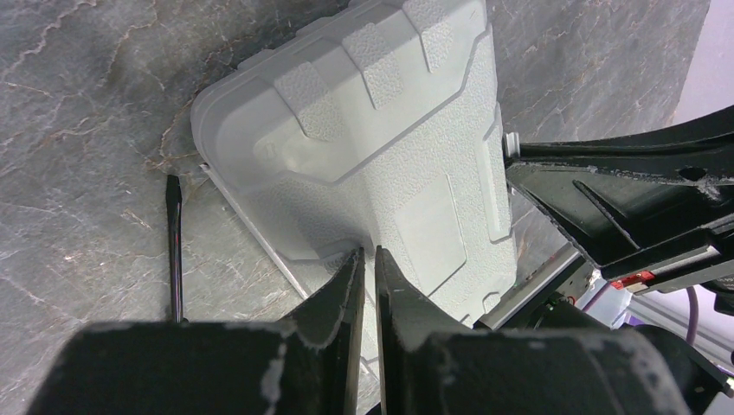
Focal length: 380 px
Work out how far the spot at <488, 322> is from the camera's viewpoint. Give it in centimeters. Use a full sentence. The z-distance from the camera to the spot at <488, 322> is 37.2 centimeters.
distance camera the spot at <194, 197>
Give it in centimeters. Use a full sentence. The spot at <194, 197> is at a depth of 15.1 centimeters.
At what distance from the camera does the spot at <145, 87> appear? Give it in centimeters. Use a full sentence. From where the picture was taken, the spot at <145, 87> is about 12.6 centimeters away.
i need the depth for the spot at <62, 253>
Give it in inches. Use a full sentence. Along the camera's viewing axis, the spot at <62, 253> is 5.2 inches out.
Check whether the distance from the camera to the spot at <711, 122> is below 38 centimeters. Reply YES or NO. YES
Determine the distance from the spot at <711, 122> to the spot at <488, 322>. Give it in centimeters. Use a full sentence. The direct distance between the spot at <711, 122> and the spot at <488, 322> works out to 25.3 centimeters.
